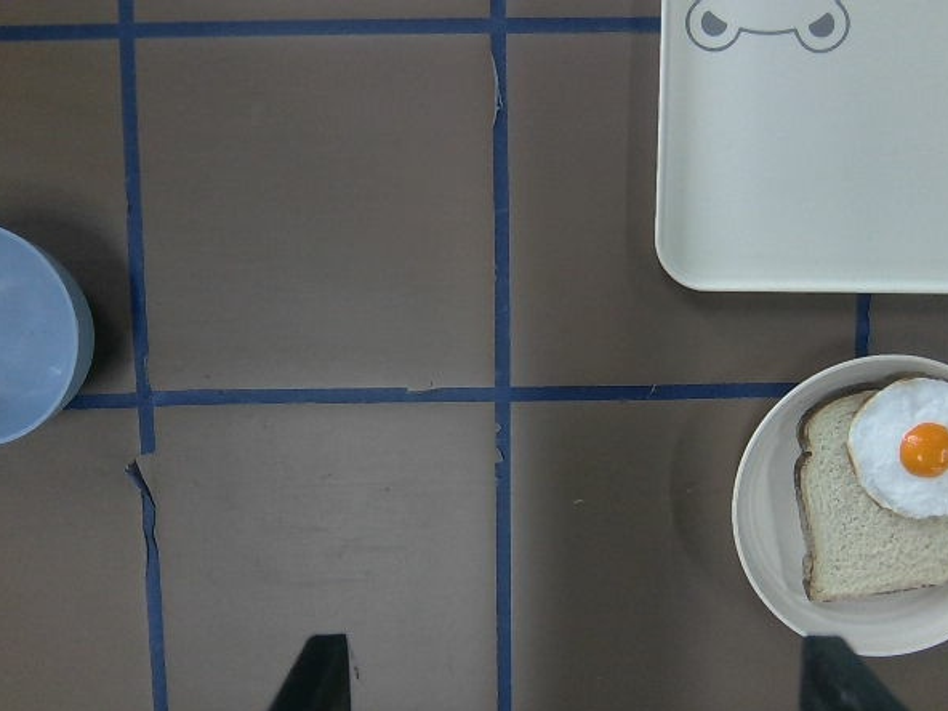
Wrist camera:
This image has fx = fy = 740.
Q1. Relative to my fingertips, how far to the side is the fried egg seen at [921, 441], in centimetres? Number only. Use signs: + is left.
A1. -24.4

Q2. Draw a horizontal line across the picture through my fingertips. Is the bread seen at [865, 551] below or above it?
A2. Above

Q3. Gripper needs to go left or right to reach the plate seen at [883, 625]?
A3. right

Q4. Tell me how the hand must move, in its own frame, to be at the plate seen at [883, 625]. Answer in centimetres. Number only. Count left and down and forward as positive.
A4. [-23.3, 13.9, 32.4]

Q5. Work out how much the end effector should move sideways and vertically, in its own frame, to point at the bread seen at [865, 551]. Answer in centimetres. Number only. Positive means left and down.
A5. [-21.7, 8.7]

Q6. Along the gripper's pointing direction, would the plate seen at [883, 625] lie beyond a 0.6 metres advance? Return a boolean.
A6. False

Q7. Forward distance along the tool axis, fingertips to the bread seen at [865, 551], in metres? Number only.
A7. 0.320

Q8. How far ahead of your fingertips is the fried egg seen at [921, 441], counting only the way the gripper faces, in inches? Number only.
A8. 12.3

